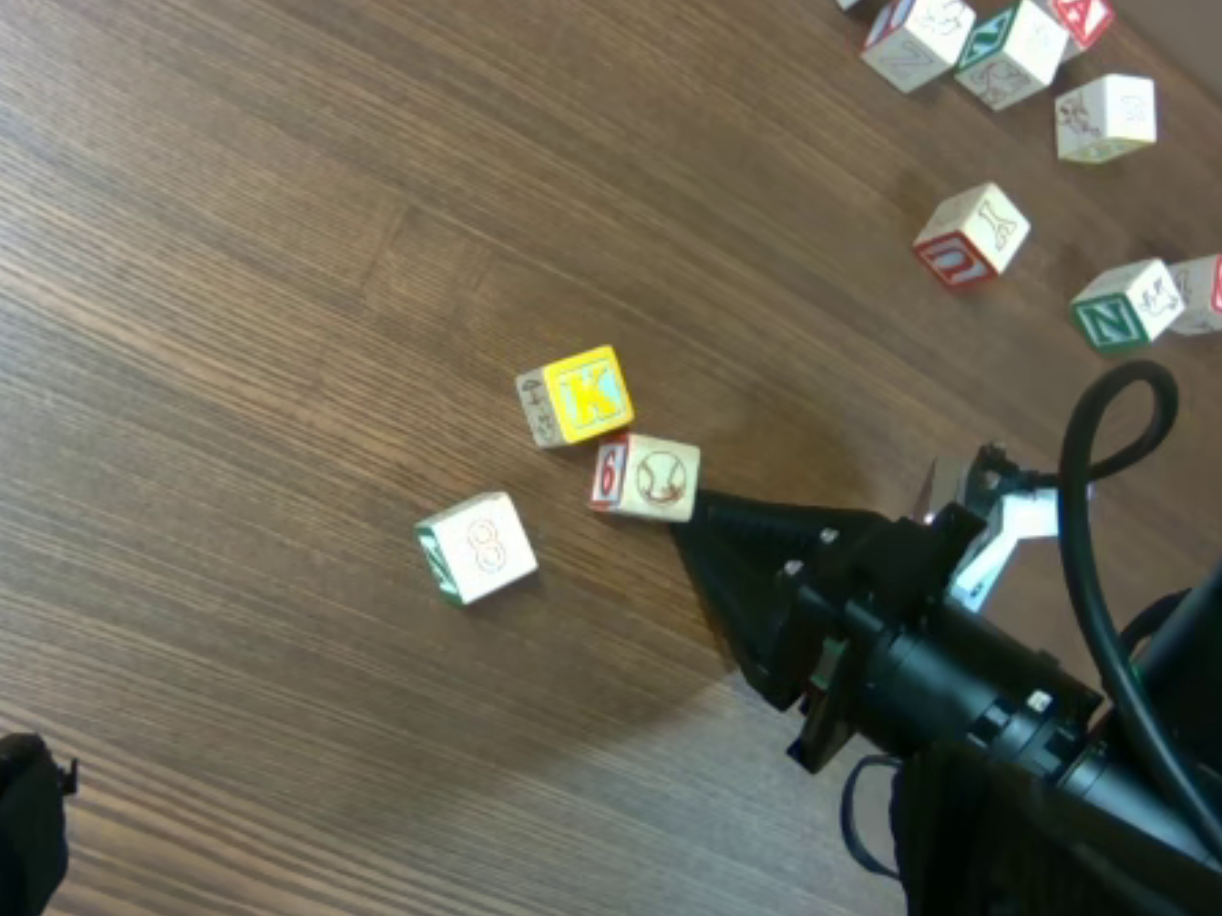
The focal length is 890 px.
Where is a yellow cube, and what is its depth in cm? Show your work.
Pixel: (578, 403)
Endpoints: (525, 415), (621, 383)
Size in pixels = √((621 − 525)² + (415 − 383)²) = 101 px
True size ≈ 3.8 cm
Distance from the camera = focal length × true size ÷ size in pixels = 890 × 3.8 ÷ 101 = 33.5 cm
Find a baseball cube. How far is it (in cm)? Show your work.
Pixel: (649, 468)
Endpoints: (598, 469), (695, 484)
Size in pixels = √((695 − 598)² + (484 − 469)²) = 98 px
True size ≈ 3.7 cm
Distance from the camera = focal length × true size ÷ size in pixels = 890 × 3.7 ÷ 98 = 33.6 cm
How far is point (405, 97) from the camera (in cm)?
33.6
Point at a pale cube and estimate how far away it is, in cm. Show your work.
Pixel: (474, 540)
Endpoints: (433, 568), (520, 528)
Size in pixels = √((520 − 433)² + (568 − 528)²) = 96 px
True size ≈ 3.3 cm
Distance from the camera = focal length × true size ÷ size in pixels = 890 × 3.3 ÷ 96 = 30.6 cm
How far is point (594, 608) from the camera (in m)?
0.352
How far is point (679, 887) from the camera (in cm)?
36.0
